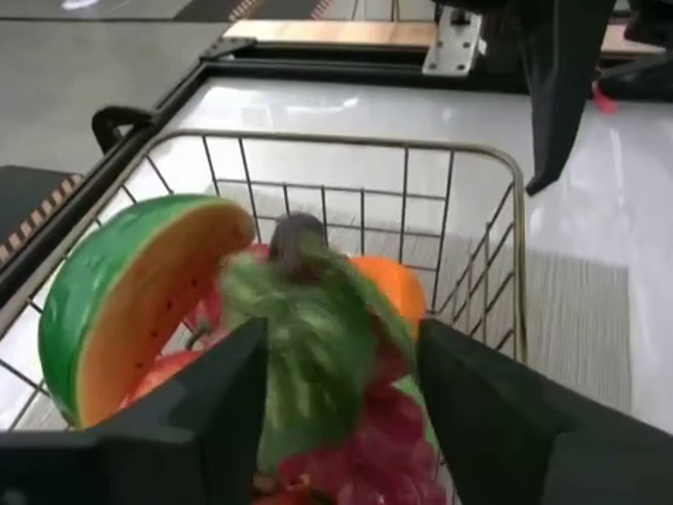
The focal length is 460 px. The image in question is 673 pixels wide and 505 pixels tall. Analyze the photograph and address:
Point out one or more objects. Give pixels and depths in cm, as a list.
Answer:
- leaf [314,345]: 12.4 cm
- watermelon slice [136,310]: 20.5 cm

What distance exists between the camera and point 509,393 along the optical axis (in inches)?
2.77

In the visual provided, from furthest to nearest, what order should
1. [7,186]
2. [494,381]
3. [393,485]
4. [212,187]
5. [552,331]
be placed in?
[7,186] → [212,187] → [552,331] → [393,485] → [494,381]

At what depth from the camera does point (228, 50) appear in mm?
604

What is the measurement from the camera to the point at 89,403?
0.633 ft

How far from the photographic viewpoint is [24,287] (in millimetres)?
366

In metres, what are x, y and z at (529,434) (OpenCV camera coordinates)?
(0.026, 0.025, 0.064)

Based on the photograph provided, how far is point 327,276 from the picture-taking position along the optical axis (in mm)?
129

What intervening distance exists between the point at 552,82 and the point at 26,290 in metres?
0.400

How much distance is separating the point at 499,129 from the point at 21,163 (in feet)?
6.579

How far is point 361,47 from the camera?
57.4cm

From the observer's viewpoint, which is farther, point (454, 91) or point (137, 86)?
point (137, 86)

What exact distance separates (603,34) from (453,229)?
23.2 centimetres

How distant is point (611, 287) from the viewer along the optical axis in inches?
12.91

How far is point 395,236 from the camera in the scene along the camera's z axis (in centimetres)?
37.0

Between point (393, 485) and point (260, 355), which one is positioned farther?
point (393, 485)

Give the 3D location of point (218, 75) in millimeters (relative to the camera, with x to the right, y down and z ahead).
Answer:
(-153, -228, 583)

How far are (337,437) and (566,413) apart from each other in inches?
3.13
